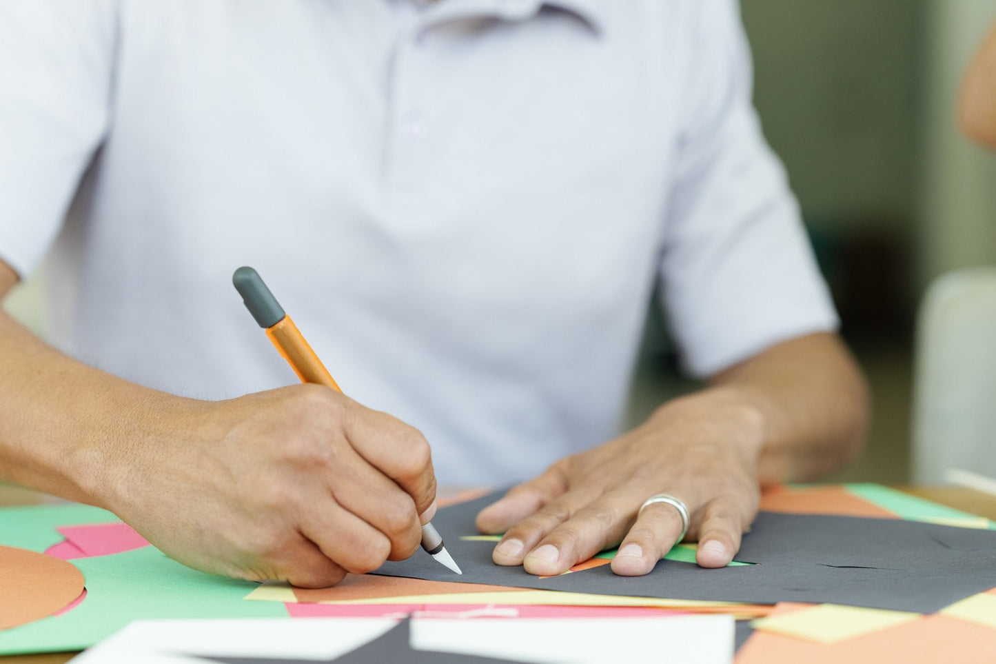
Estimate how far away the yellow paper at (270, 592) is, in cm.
92.8
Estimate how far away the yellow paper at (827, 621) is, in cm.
88.4
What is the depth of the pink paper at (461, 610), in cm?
90.4
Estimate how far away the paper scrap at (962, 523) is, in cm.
106.0
